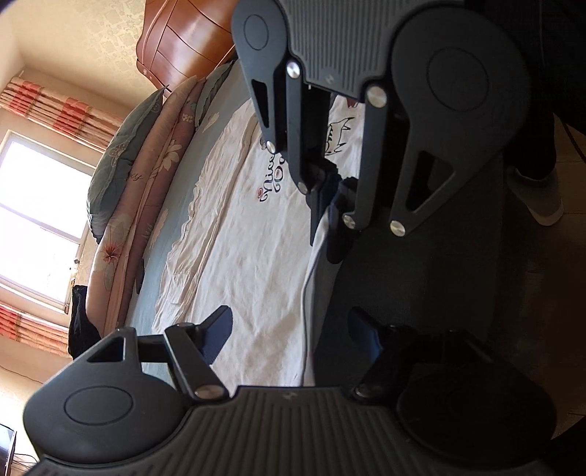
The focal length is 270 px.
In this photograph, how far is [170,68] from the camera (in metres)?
1.31

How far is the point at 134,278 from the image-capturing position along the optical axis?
3.164 ft

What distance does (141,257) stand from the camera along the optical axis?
0.98 meters

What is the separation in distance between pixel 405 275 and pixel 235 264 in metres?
0.20

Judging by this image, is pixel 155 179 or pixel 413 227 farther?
pixel 155 179

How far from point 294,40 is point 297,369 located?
195mm

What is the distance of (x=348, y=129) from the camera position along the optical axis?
0.24 metres

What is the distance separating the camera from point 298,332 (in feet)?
0.65

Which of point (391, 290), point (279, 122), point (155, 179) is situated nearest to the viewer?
point (279, 122)

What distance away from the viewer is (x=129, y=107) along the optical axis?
210.4 cm

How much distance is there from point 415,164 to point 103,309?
115.5 centimetres

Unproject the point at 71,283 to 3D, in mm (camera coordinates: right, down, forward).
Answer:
(-2088, 348, 1977)

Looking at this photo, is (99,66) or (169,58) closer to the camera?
(169,58)

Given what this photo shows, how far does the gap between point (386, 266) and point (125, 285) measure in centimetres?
106.9

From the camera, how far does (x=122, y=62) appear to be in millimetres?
1440

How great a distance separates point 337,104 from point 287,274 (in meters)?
0.18

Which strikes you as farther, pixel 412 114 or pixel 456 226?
pixel 456 226

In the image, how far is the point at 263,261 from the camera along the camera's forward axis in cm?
26.3

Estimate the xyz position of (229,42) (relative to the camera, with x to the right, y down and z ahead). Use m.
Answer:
(-0.286, -0.962, 0.995)

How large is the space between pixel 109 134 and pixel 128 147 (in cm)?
155.7

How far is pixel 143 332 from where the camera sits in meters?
0.58

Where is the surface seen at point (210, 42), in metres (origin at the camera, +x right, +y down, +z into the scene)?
(-0.387, -1.002, 1.017)

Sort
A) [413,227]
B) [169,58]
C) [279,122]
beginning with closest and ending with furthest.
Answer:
[413,227] < [279,122] < [169,58]
